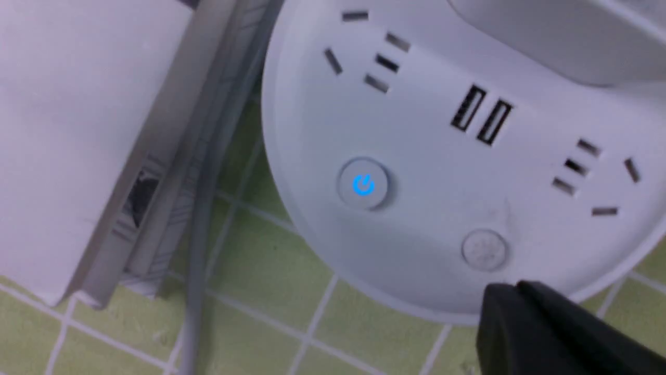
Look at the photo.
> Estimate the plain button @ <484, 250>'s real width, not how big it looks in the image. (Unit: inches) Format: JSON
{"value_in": 0.5}
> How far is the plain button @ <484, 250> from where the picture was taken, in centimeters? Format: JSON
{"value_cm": 14.4}
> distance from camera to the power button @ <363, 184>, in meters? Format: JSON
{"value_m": 0.143}
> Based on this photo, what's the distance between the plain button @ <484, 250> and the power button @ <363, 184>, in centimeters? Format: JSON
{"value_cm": 4.2}
